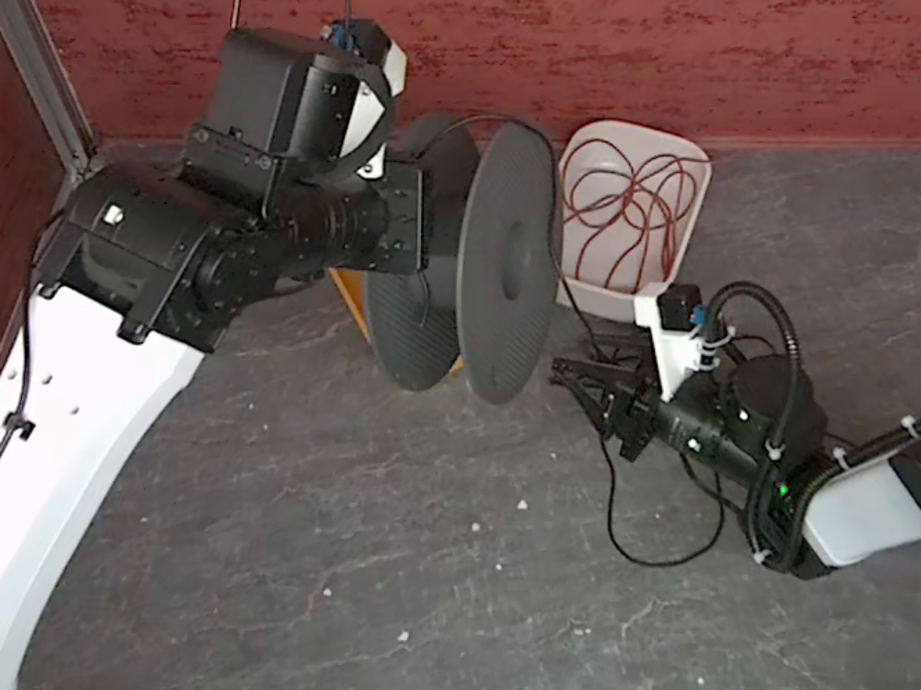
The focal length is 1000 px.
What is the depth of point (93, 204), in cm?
43.9
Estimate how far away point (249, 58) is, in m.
0.467
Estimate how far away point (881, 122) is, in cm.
124.2
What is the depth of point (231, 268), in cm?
44.2
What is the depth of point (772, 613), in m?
0.882
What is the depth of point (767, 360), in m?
0.760
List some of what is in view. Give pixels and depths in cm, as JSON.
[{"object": "red thin cable", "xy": [648, 191], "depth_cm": 117.8}]
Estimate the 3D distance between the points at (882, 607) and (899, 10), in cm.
62.9
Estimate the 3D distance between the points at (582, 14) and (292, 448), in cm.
55.7
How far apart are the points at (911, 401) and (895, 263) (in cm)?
17.9
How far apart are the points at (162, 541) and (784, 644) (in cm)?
56.5
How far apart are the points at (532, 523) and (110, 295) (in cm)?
59.6
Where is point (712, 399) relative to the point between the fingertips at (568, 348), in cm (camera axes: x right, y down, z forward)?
11.4, 3.5, -6.9
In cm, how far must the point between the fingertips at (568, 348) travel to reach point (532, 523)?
17.7
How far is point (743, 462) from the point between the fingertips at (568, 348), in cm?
18.3
